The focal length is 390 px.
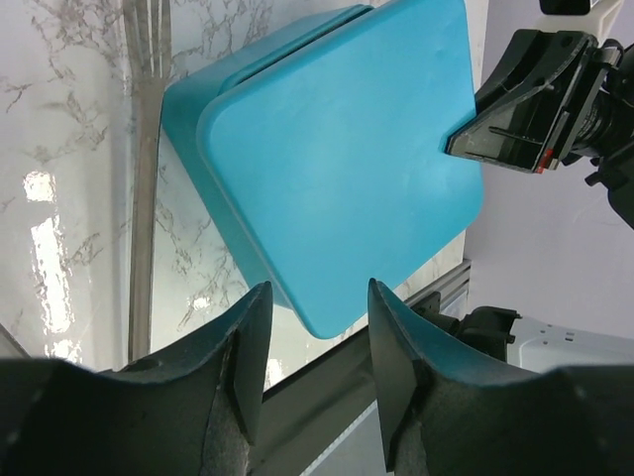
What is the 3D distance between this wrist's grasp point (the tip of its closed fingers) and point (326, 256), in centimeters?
9.4

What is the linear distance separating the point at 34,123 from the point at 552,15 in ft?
1.18

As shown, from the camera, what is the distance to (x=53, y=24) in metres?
0.18

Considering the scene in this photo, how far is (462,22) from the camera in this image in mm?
236

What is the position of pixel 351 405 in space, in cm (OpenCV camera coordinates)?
(3.5, 20.6, 48.3)

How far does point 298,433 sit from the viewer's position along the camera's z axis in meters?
0.40

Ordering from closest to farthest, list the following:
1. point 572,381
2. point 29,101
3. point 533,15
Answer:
1. point 572,381
2. point 29,101
3. point 533,15

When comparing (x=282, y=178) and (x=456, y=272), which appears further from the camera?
(x=456, y=272)

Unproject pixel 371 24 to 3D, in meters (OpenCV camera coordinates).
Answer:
(0.026, -0.116, 0.207)

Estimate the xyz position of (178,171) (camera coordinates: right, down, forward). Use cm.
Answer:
(-9.2, -4.4, 24.9)

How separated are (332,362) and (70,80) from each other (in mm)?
353

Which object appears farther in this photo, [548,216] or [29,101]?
[548,216]

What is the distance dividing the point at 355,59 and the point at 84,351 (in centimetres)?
22.1

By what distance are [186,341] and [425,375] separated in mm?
53

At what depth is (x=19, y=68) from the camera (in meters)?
0.17

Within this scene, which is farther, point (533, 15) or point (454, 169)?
point (533, 15)

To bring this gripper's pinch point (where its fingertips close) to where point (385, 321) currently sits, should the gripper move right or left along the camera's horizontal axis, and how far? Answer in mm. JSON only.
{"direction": "right", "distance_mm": 18}

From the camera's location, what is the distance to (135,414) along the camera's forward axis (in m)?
0.05

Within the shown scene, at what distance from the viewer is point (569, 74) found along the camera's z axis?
0.28 m

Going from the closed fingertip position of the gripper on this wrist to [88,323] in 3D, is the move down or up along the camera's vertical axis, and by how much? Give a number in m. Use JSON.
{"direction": "down", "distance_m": 0.029}

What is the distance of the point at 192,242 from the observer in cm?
26.5

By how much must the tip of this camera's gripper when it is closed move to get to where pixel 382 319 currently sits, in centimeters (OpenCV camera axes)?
(1.9, 0.4, -4.0)

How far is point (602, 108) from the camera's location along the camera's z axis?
1.028ft

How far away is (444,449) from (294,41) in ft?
0.77

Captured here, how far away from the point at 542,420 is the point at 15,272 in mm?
226

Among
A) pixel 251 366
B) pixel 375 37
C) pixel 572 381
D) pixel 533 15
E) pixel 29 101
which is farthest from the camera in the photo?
pixel 533 15

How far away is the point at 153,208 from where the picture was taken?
0.701ft
